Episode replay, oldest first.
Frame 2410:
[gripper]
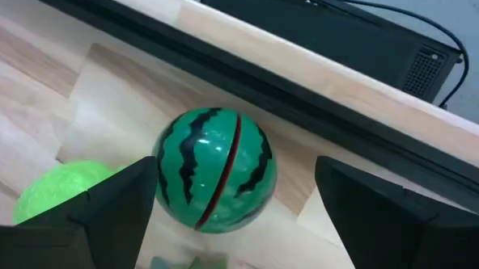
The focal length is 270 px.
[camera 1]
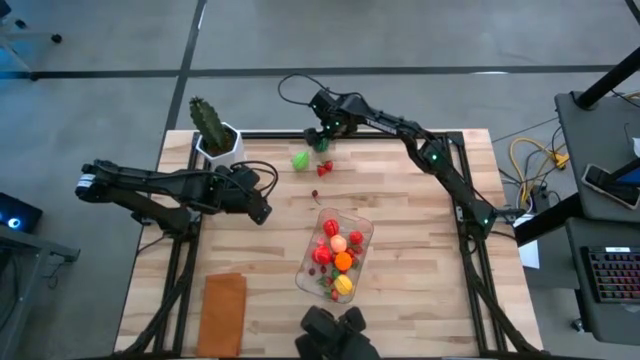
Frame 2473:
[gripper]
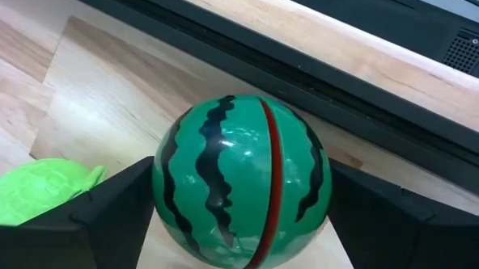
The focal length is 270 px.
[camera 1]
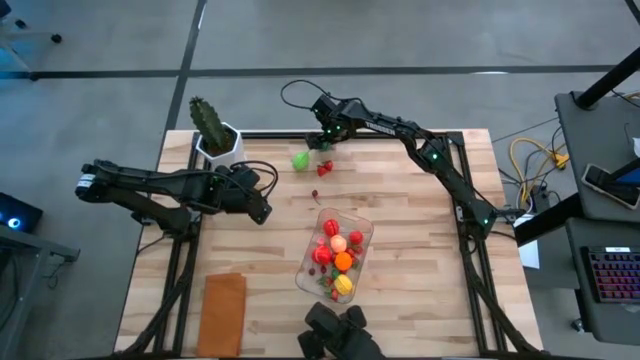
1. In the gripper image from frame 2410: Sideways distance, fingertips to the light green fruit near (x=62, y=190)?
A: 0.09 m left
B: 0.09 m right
A
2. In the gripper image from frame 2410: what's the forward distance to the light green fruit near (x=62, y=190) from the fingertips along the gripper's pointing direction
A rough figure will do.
0.02 m
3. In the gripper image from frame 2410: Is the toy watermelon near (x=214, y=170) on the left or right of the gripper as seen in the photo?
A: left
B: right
A
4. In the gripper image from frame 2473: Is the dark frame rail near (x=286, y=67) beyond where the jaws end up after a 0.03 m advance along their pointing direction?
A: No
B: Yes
A
